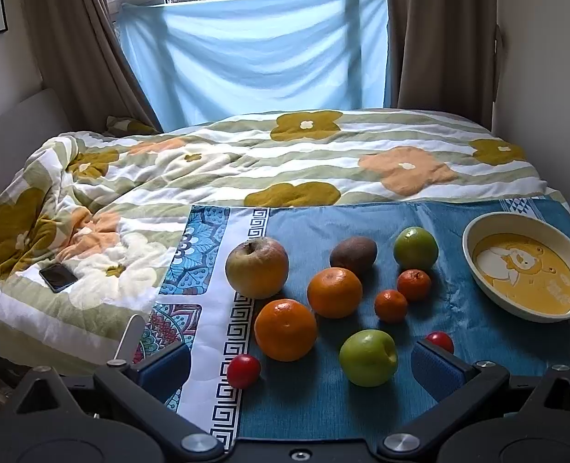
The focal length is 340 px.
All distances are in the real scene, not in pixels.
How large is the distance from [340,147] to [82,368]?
101.5cm

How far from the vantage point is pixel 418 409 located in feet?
0.888

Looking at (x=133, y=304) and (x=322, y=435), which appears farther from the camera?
(x=133, y=304)

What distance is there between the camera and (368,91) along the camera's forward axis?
5.439 feet

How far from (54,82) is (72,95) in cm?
13.4

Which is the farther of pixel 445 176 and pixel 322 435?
pixel 445 176

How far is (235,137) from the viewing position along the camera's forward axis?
1312 millimetres

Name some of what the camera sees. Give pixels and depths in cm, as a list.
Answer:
- blue cloth (468,315): 34.2 cm
- cream bowl (528,265): 38.7 cm
- phone (58,276): 78.6 cm
- flowered quilt (307,159): 109.8 cm
- kiwi (353,255): 40.5 cm
- large yellow-red apple (257,267): 37.4 cm

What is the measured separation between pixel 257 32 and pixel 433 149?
102.4 centimetres

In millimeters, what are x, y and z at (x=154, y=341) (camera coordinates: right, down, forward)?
(-153, 125, 366)

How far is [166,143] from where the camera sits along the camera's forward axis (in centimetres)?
128.1

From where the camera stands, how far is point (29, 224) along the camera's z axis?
2.797 feet

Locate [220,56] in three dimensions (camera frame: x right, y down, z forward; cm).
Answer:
(-32.8, -88.3, 154.7)

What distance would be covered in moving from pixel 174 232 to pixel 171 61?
1.141 m

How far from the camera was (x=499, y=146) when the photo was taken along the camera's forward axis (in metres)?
1.076

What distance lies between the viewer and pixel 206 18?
1425 mm

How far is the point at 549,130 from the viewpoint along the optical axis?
0.995 m

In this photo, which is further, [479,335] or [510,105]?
[510,105]
